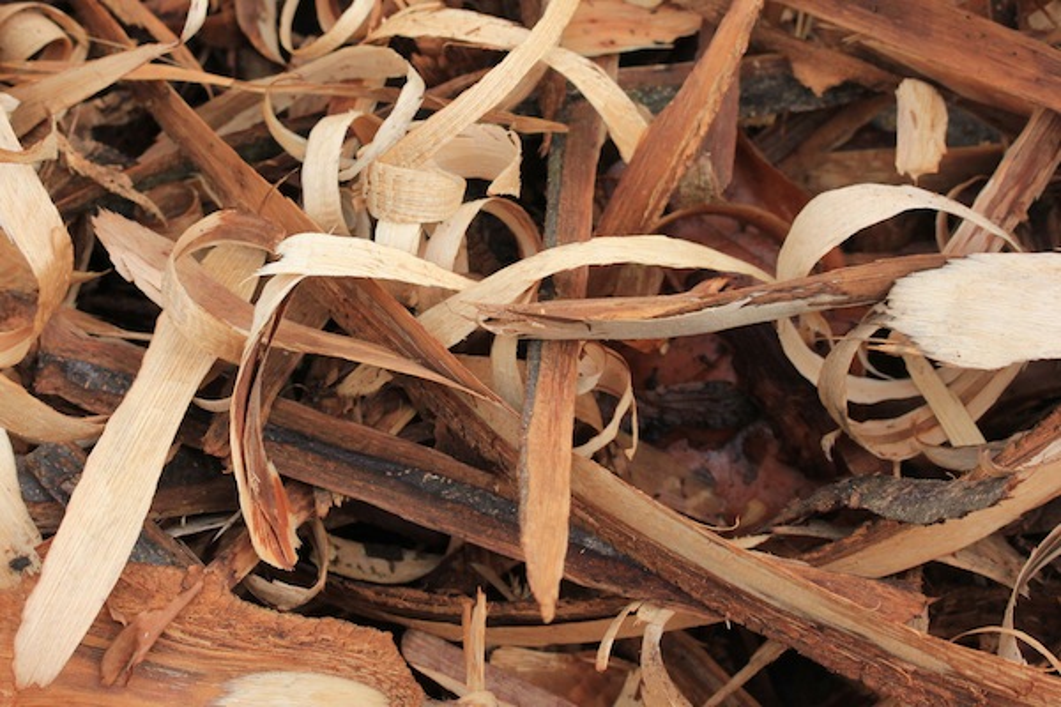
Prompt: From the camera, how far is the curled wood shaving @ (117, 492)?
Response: Around 45.8 cm.

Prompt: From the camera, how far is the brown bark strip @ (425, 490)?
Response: Around 48.9 cm.

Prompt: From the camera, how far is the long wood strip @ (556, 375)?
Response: Around 47.3 cm.

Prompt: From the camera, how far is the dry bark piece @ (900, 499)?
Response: Around 47.7 cm.

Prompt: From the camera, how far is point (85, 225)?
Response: Around 53.5 cm.

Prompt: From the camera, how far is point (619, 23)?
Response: Around 54.5 cm.

